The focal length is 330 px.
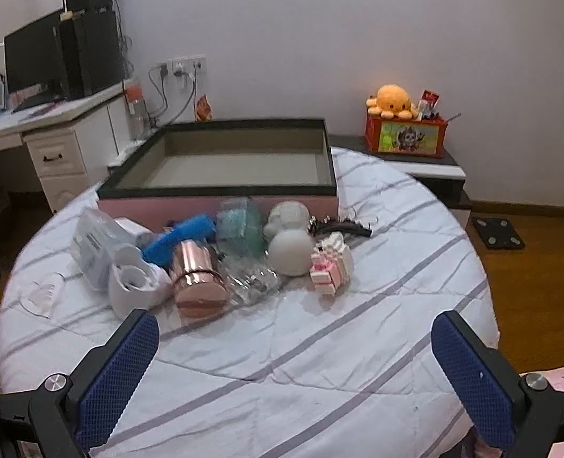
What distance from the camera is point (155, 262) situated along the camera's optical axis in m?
0.289

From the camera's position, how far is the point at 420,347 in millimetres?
229

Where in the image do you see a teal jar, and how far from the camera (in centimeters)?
(241, 226), 29.6 centimeters

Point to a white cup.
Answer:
(135, 285)

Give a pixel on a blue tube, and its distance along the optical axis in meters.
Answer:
(180, 234), 0.293 meters

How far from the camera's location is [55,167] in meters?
1.078

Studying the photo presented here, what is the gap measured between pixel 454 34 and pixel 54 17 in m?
1.870

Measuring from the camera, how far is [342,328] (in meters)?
0.253

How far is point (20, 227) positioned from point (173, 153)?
73.78 inches

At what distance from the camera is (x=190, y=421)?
0.189m

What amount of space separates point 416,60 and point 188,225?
1.379 m

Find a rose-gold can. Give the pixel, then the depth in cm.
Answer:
(196, 279), 25.6 cm

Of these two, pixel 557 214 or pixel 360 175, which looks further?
pixel 557 214

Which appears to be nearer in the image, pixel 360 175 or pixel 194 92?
pixel 360 175

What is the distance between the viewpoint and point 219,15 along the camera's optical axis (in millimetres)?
1193

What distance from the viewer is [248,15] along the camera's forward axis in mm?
1190

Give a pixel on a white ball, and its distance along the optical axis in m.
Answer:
(289, 253), 0.295 m

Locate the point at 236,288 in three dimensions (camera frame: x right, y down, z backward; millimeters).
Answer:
(-40, 53, -283)

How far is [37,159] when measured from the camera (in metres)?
1.057

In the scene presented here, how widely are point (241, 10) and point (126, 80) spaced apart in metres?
0.634

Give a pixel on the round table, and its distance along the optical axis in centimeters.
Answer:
(299, 388), 21.1 centimeters

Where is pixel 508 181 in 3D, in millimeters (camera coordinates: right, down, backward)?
(1261, -260, -1500)

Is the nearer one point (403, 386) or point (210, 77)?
point (403, 386)
